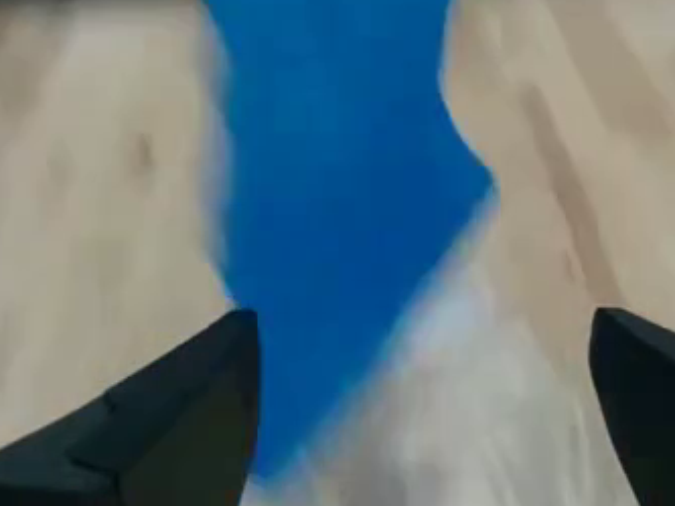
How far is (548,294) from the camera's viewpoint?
0.299 meters

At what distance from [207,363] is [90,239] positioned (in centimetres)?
28.8

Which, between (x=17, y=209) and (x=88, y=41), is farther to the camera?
(x=88, y=41)

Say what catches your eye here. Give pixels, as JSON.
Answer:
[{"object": "bandage", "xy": [331, 179]}]

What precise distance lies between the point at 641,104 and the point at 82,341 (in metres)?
0.338

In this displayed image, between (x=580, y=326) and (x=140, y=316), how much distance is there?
0.660 feet

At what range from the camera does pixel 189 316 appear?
1.009 feet

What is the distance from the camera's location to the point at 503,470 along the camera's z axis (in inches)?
9.75

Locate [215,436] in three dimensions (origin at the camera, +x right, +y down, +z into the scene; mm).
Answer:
(-15, 22, 81)

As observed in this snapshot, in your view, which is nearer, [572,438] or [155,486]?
[155,486]

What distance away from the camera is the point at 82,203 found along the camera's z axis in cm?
36.5

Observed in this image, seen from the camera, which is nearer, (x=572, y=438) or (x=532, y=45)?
(x=572, y=438)

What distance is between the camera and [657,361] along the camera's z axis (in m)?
0.084

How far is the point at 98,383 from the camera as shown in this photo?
28.8cm

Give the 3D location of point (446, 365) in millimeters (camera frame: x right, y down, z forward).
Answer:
(47, 48, 280)

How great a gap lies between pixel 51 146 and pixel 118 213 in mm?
82

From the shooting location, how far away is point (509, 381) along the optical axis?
27.1 centimetres

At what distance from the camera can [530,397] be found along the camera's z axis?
266 mm
